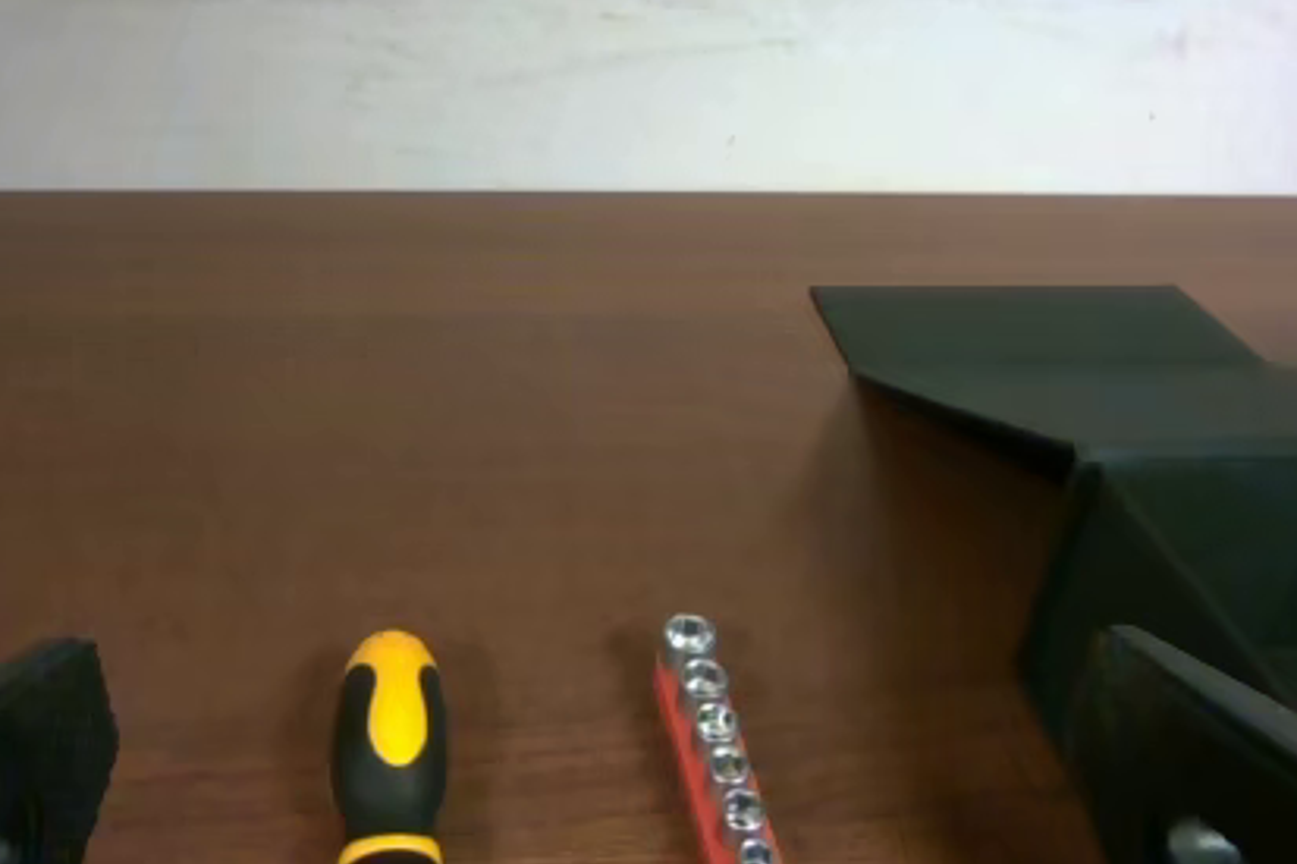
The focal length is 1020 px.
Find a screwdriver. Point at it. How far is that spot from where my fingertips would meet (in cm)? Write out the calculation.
Where the fingertips would meet: at (589, 687), depth ≈ 9.5 cm
Screwdriver: at (390, 733), depth ≈ 25.2 cm
Ahead = object depth - fingertip depth = 25.2 - 9.5 = 15.7 cm
Right of the fingertips ≈ -5.1 cm
Down from the fingertips ≈ 6.7 cm
Straight-line distance = √(ahead² + right² + down²) = √(15.7² + (-5.1)² + 6.7²) = 17.8 cm
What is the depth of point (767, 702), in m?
0.303
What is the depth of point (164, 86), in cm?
56.5
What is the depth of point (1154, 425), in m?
0.310
